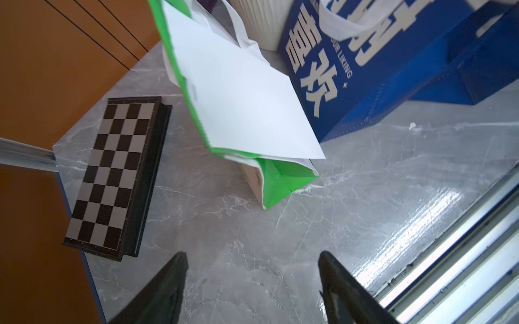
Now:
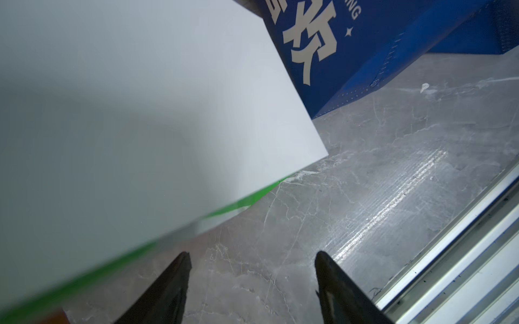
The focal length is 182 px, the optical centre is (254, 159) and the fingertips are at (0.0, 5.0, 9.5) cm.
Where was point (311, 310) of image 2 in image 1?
[313, 307]
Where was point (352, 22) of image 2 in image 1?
[347, 79]
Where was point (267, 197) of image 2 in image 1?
[280, 203]
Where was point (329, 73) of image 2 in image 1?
[333, 109]
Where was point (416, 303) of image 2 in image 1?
[406, 310]
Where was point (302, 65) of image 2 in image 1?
[313, 103]
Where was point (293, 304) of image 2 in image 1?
[297, 300]
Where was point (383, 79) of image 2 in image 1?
[373, 116]
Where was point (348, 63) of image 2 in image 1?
[345, 105]
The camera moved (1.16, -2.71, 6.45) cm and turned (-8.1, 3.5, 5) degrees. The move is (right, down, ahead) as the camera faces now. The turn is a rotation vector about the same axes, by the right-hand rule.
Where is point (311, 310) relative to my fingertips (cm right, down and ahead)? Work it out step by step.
Match in image 1: (313, 307)
Lens distortion: small
With the camera's turn undone = (313, 307) rotated by (8.1, -3.5, -5) degrees = (306, 262)
Disparity in y = 262 - 310 = -48 px
Pixels from centre = 262 - 159 = 103 px
Depth = (focal length * move down - pixels from centre * move ahead) / disparity = (182 * (-2.71) - 103 * 6.45) / (-48) = (-493.22 - 664.35) / (-48) = -1157.57 / (-48) = 24.1 cm
Right of the camera ~ 7.7 cm
Down from the camera ~ 18.8 cm
Offset = (right, down, depth) - fingertips = (7.7, 18.8, 24.1) - (0.0, 5.0, 9.5) = (7.7, 13.8, 14.6) cm
Between the fingers? no
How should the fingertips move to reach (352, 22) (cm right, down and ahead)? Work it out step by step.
Match in image 1: (347, 79)
Lens distortion: small
With the camera's turn undone = (347, 79) rotated by (8.1, -3.5, -5) degrees = (331, 41)
Disparity in x = 331 - 352 = -21 px
Pixels from centre = 331 - 254 = 77 px
Depth = (focal length * move right - pixels from centre * move ahead) / disparity = (182 * 1.16 - 77 * 6.45) / (-21) = (211.12 - 496.65) / (-21) = -285.53 / (-21) = 13.6 cm
Right of the camera ~ 7.4 cm
Down from the camera ~ -9.6 cm
Offset = (right, down, depth) - fingertips = (7.4, -9.6, 13.6) - (0.0, 5.0, 9.5) = (7.4, -14.6, 4.1) cm
Between the fingers? no
